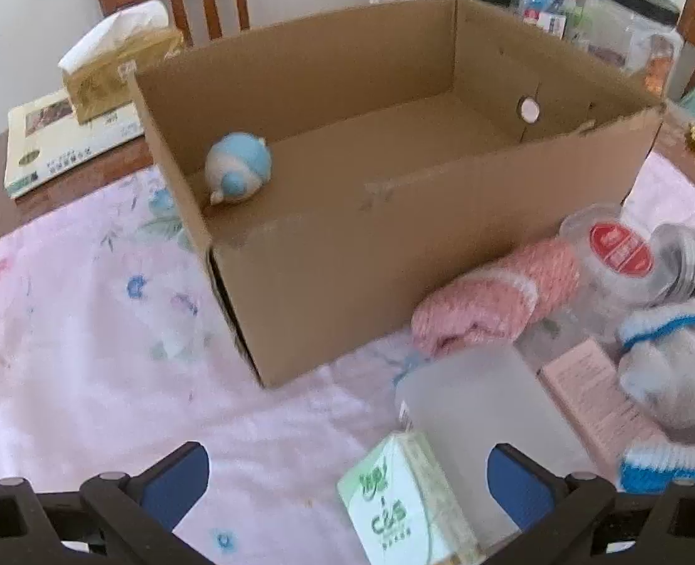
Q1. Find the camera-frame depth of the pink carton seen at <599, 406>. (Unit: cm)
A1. 19.3 cm

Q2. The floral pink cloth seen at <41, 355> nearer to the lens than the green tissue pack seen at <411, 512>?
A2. no

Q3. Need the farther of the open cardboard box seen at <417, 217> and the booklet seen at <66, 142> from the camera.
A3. the booklet

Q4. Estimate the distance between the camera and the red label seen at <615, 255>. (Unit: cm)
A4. 24.1 cm

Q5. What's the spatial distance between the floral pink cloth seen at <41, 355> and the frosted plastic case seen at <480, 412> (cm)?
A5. 26.3 cm

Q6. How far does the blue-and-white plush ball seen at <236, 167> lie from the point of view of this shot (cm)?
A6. 30.4 cm

